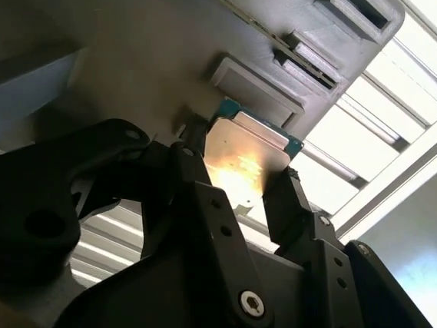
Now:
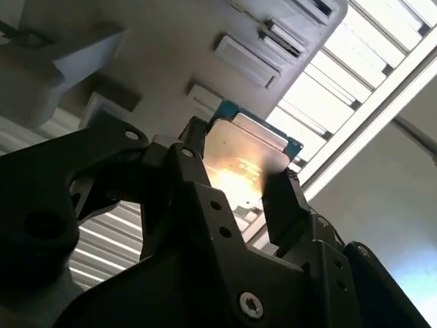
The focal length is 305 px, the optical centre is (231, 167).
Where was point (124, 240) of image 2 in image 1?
hidden
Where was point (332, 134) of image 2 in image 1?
[368, 182]
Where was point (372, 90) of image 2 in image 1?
[426, 126]
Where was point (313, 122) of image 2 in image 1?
[344, 167]
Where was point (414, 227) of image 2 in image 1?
[425, 239]
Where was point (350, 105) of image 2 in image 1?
[394, 145]
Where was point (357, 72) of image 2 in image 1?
[407, 104]
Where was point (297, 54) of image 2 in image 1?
[332, 86]
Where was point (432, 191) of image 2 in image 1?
out of view
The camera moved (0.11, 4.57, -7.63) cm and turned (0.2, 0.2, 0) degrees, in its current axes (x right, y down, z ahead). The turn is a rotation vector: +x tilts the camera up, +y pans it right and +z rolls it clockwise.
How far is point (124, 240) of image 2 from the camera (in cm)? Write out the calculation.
In image 1: hidden, so can't triangulate
Depth ≈ 38.3 cm
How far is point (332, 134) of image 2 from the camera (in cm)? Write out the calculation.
In image 1: (368, 182)
Lens distortion: small
Without the rotation = (368, 182) rotated by (-0.2, -0.2, 0) degrees = (367, 183)
Disparity in y = 183 - 134 = 49 px
Pixels from centre = 183 - 167 = 16 px
Depth = (focal length * move down - pixels from centre * move ahead) / disparity = (305 * 4.57 - 16 * (-7.63)) / 49 = (1393.85 - (-122.08)) / 49 = 1515.93 / 49 = 30.9 cm
